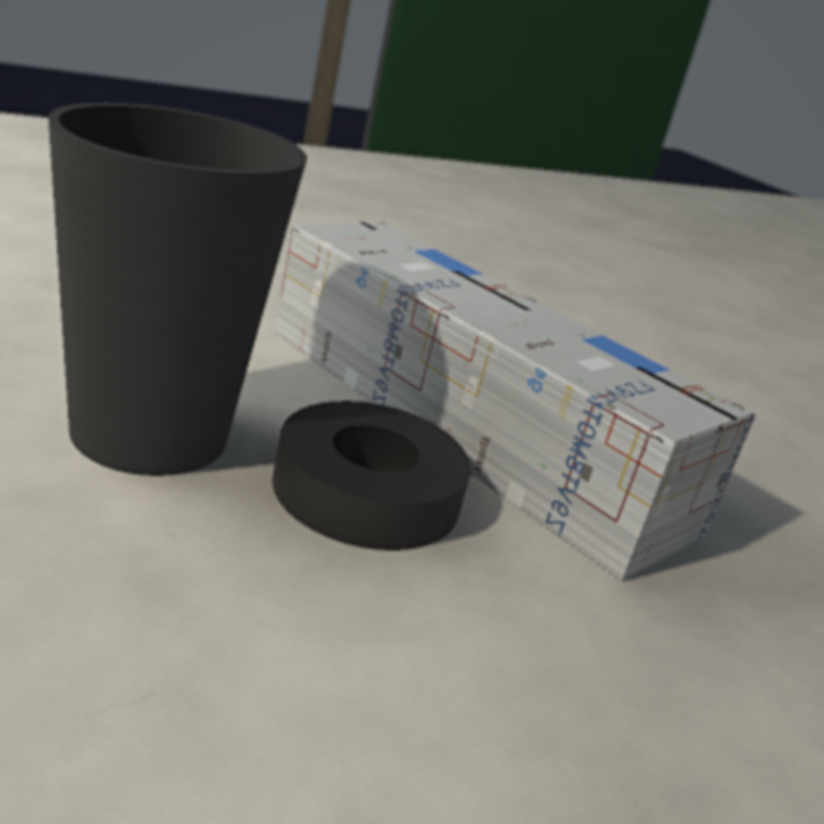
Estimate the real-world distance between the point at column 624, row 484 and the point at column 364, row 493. Approx. 3.5in.
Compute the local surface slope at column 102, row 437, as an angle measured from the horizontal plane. Approx. 84 degrees.
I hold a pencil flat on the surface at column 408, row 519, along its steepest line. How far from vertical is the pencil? Approx. 0 degrees.
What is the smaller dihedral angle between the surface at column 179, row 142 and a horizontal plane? Approx. 83 degrees.
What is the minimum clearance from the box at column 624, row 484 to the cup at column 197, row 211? Approx. 2.6in.
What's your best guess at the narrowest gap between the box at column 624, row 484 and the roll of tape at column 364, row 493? Approx. 0.5in.
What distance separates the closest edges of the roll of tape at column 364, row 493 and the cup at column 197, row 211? Approx. 0.7in.
